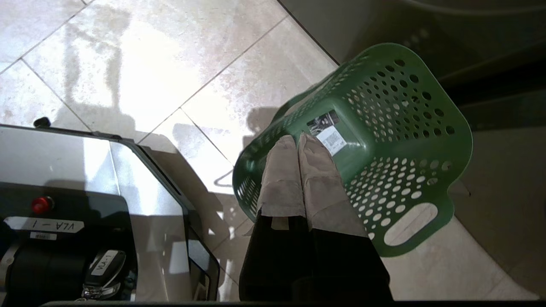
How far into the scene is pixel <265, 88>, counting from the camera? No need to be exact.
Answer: 75 centimetres.
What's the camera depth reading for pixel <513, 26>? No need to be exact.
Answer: 37 centimetres.
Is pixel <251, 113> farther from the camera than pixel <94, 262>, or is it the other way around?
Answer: Pixel <251, 113>.
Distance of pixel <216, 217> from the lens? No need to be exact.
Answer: 74 centimetres.
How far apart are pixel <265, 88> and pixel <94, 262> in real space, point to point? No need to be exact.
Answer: 55 centimetres.
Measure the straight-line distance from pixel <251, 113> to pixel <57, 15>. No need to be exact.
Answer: 54 centimetres.
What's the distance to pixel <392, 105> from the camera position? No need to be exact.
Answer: 60 centimetres.
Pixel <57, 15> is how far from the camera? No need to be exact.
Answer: 67 centimetres.
